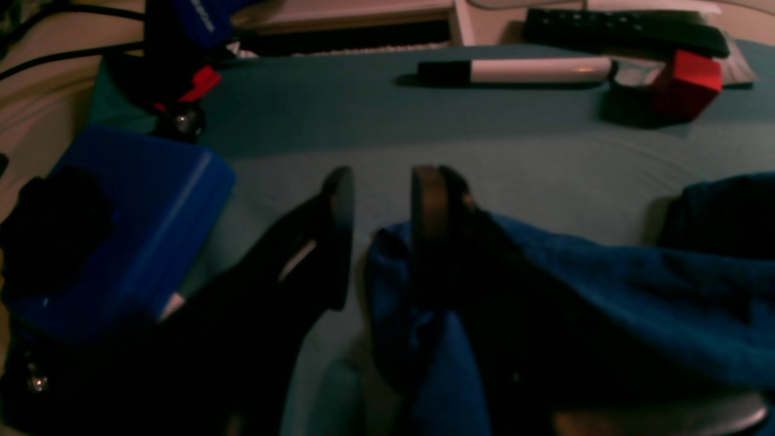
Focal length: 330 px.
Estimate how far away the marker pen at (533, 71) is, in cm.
24.2
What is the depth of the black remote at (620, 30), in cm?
23.8
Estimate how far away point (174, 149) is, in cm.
19.7
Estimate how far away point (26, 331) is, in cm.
16.5
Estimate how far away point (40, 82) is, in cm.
32.1
